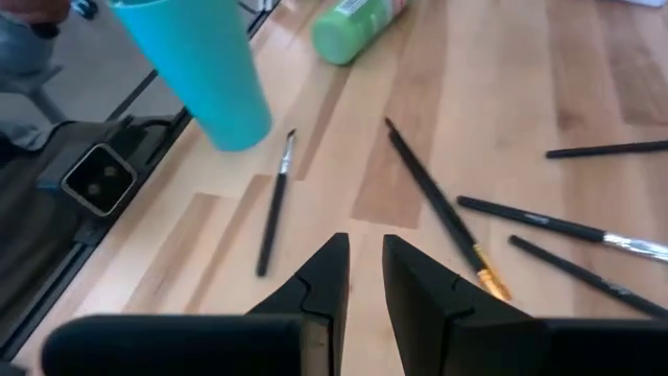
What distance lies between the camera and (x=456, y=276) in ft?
0.25

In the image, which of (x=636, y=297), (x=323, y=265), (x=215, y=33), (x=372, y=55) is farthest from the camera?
(x=372, y=55)

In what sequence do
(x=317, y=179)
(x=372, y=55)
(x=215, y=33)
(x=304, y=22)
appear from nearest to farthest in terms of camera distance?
1. (x=215, y=33)
2. (x=317, y=179)
3. (x=372, y=55)
4. (x=304, y=22)

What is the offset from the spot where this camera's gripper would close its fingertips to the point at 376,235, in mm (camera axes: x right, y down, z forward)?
(17, 12, 116)

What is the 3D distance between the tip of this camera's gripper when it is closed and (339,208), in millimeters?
135

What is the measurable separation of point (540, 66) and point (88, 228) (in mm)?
402

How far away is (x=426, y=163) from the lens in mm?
254

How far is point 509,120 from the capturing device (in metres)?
0.27

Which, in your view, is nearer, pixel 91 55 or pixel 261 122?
pixel 261 122

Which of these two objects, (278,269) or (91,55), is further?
(91,55)

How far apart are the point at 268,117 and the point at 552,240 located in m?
0.23

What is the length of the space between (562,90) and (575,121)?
0.04 m

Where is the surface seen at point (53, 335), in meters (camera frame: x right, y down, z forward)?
(-0.030, 0.016, 0.036)

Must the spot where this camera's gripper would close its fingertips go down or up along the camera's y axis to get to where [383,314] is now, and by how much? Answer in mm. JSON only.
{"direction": "down", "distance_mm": 53}

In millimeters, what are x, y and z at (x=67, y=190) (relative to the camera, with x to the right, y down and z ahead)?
(-185, 1, 233)

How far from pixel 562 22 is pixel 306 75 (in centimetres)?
25.7

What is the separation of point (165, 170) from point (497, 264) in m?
0.27

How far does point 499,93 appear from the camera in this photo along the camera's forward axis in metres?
0.29

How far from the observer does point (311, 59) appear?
36.3cm

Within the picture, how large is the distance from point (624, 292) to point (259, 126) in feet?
0.88

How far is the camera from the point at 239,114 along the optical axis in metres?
0.27

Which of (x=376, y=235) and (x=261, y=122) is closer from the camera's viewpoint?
(x=376, y=235)

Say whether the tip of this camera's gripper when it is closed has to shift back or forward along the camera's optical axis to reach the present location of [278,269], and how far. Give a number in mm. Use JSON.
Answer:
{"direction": "forward", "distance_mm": 113}

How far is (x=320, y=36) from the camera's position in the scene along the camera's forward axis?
32.8 cm

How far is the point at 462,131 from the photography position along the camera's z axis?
10.54 inches

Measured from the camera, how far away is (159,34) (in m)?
0.20

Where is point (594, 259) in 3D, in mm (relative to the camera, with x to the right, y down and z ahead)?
(149, 40, 193)
